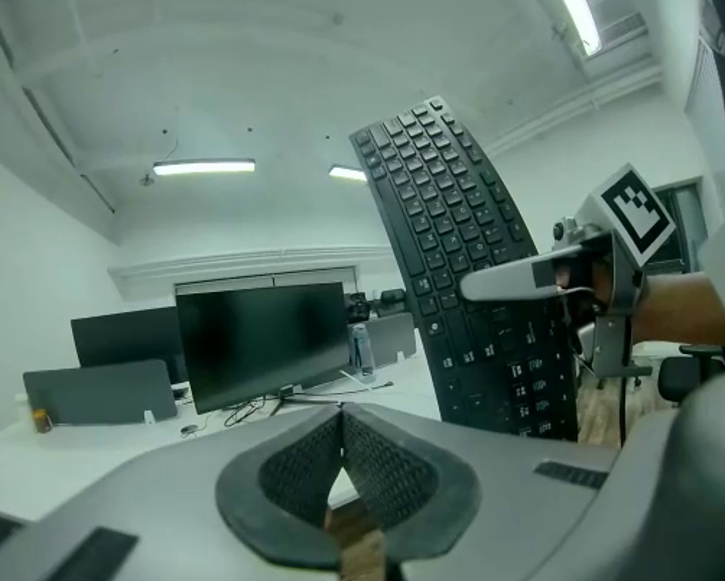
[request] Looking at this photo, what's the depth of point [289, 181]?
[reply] about 11.5 feet
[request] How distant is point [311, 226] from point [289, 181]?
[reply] about 3.0 feet
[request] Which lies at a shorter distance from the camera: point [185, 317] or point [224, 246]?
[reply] point [185, 317]
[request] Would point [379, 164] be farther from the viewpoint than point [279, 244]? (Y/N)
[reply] N
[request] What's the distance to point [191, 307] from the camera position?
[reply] about 1.7 feet
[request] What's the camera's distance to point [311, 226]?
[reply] about 12.8 feet
